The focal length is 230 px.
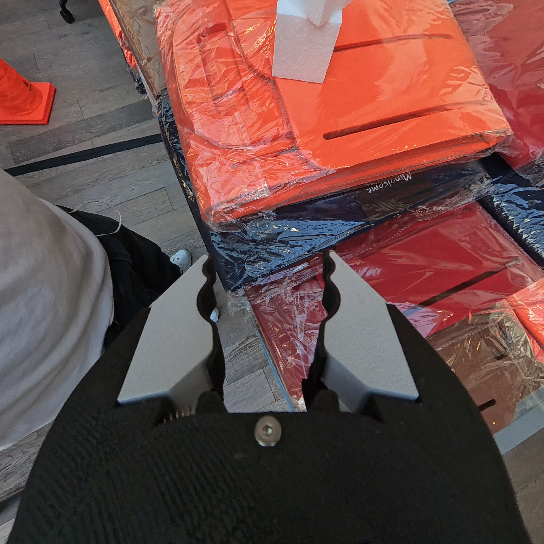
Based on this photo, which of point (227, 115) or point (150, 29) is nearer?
point (227, 115)

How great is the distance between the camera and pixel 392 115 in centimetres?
22.3

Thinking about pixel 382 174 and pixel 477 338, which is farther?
pixel 477 338

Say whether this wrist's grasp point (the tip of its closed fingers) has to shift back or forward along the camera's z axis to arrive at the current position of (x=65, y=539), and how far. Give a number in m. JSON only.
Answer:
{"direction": "back", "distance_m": 0.116}

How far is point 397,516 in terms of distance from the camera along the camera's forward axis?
0.039 metres

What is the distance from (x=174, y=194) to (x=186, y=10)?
1.205m

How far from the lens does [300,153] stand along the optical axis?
21.5 centimetres

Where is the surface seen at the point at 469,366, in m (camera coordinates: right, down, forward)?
(0.261, 0.125, 0.301)

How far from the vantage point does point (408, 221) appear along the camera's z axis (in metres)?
0.282

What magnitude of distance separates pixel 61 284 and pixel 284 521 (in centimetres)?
29.5

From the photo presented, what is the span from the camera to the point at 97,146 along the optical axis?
55.24 inches

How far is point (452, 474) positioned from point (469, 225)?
0.364 meters

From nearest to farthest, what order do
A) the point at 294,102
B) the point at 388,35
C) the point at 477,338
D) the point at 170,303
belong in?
1. the point at 170,303
2. the point at 294,102
3. the point at 388,35
4. the point at 477,338

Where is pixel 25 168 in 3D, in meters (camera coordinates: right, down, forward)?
(-1.461, -0.615, 1.355)

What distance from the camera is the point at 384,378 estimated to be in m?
0.065

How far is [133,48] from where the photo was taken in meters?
0.321

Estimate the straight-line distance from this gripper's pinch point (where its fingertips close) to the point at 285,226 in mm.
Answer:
124

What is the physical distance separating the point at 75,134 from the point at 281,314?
74.81 inches

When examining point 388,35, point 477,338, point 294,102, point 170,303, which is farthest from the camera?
point 477,338

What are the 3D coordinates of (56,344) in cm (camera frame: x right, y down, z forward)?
(-22.3, 7.5, 23.7)

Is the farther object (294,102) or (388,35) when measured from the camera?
(388,35)

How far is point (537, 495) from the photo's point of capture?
1055 millimetres

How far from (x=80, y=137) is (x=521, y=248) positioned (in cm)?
204.4

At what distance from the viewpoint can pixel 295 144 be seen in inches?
8.54

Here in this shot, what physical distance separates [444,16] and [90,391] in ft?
1.475

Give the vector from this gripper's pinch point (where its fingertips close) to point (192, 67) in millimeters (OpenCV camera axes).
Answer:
(-82, -201, 87)

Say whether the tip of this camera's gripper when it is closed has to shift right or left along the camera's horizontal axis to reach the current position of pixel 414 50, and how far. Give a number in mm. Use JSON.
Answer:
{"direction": "right", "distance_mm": 149}
